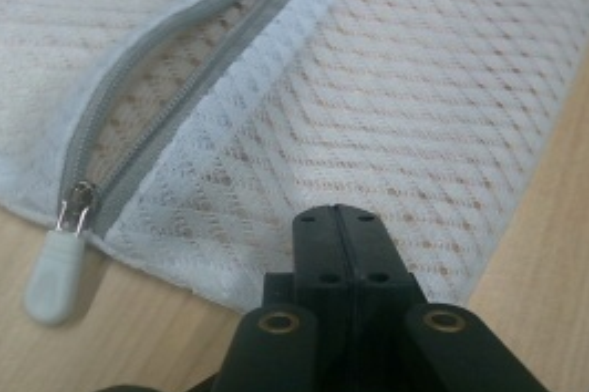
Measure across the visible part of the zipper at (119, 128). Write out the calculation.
Actual span ≈ 2.1 cm
Edges: (86, 105), (157, 154)
Apparent span = √((157 − 86)² + (154 − 105)²) = 86 px
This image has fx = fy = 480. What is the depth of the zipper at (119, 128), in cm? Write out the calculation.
Depth = focal length × actual span / apparent span = 480 × 2.1 / 86 = 11.7 cm
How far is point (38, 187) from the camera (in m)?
0.108
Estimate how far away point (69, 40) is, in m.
0.119
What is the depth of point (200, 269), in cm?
10.8
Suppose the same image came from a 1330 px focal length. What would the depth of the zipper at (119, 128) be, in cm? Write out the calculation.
Depth = focal length × actual span / apparent span = 1330 × 2.1 / 86 = 32.5 cm
